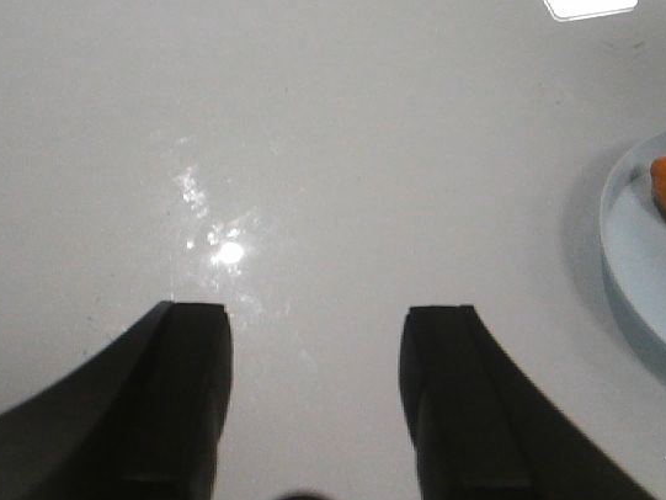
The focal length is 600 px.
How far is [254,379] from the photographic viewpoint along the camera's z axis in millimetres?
345

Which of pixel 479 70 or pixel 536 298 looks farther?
pixel 479 70

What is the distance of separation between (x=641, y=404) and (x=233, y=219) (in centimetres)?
26.0

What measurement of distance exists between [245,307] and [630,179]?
26.7cm

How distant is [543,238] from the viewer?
388 millimetres

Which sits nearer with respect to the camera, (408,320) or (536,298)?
(408,320)

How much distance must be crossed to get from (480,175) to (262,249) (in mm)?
156

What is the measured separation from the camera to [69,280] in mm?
376

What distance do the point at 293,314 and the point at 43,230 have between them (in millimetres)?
176

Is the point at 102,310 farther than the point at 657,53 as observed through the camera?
No

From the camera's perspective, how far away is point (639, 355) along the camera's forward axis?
35.2cm

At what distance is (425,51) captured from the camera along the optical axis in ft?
1.544

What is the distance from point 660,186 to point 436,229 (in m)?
0.139

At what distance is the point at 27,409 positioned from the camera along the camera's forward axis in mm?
80

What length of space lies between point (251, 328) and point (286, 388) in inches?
1.63

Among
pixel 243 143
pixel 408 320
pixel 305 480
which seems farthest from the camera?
pixel 243 143

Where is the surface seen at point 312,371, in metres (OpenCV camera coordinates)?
(-0.012, 0.068, 0.348)

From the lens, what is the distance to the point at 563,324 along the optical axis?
361 millimetres

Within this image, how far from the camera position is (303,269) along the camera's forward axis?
379 millimetres

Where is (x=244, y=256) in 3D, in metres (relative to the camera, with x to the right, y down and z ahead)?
(-0.056, 0.004, 0.383)

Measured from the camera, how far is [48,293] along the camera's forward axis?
0.372 metres

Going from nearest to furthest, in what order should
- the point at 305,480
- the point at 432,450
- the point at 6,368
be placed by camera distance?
1. the point at 432,450
2. the point at 305,480
3. the point at 6,368

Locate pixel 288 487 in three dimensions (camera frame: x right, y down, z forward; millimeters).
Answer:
(-23, 120, 319)
